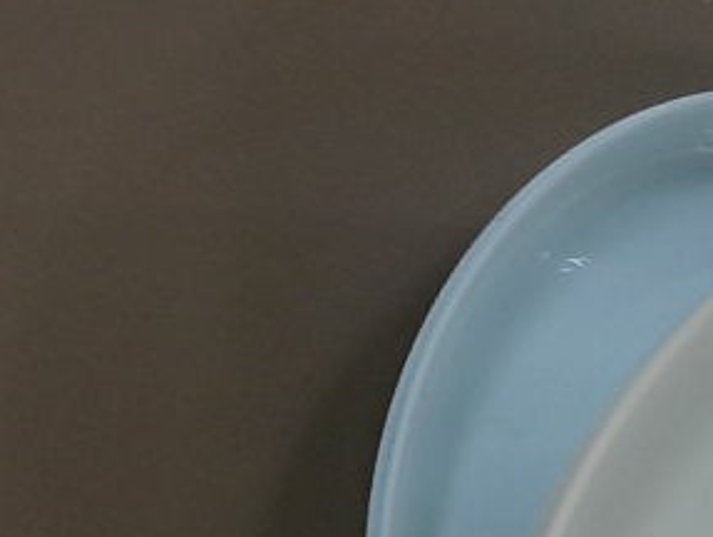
Locate the light-blue plate and estimate the distance from the camera (centimeters).
x=557, y=376, 22.4cm
How far back from the lens is pixel x=219, y=391?
~21.3cm
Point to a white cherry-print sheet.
I don't see any white cherry-print sheet in this image.
